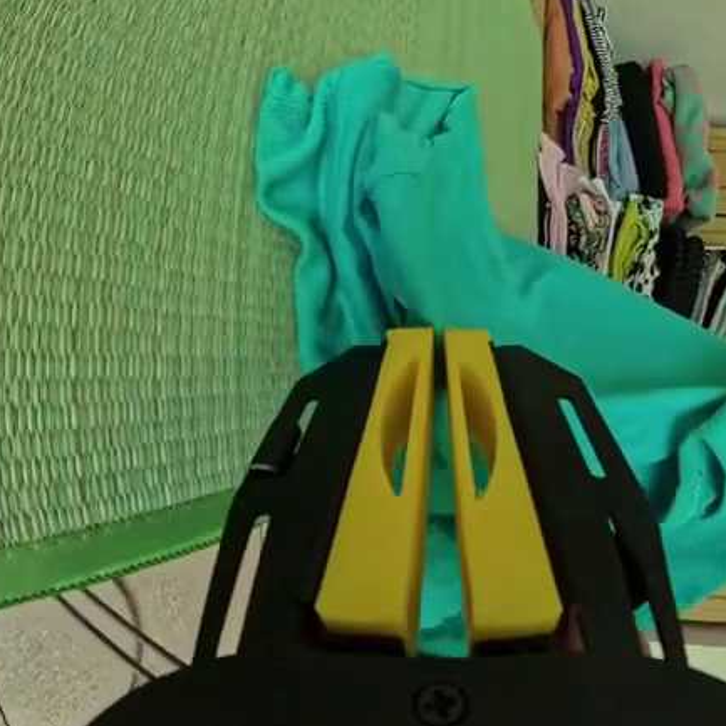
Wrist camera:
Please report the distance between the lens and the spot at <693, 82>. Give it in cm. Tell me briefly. The depth is 102.4cm.
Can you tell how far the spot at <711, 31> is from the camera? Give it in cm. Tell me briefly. Somewhere near 92.1cm.
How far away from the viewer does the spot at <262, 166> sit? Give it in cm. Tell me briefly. Approximately 21.9cm.
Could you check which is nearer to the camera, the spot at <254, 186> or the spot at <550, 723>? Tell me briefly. That would be the spot at <550, 723>.
